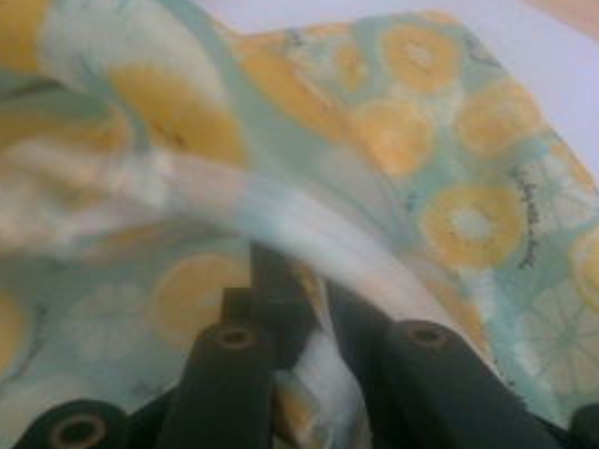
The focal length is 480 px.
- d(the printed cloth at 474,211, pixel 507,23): 16 cm
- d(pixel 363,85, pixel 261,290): 20 cm
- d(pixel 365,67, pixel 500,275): 13 cm
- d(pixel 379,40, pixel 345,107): 5 cm
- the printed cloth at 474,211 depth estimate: 23 cm
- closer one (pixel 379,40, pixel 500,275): pixel 500,275
